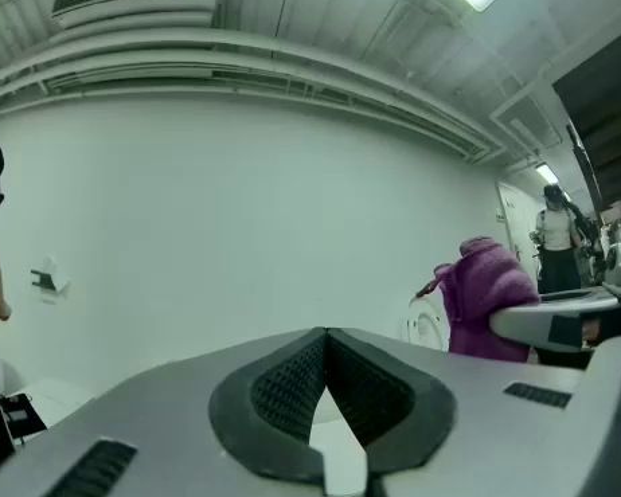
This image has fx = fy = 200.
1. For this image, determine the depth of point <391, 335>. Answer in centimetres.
Point <391, 335> sits about 133.5 cm away.
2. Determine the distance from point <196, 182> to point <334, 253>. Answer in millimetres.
They're about 1008 mm apart.
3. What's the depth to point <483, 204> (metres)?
Maybe 2.022 m.
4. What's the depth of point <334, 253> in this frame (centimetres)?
Estimated at 133.8 cm.
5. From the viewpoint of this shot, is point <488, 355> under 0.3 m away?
yes
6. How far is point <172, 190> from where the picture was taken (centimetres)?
Point <172, 190> sits about 112.4 cm away.
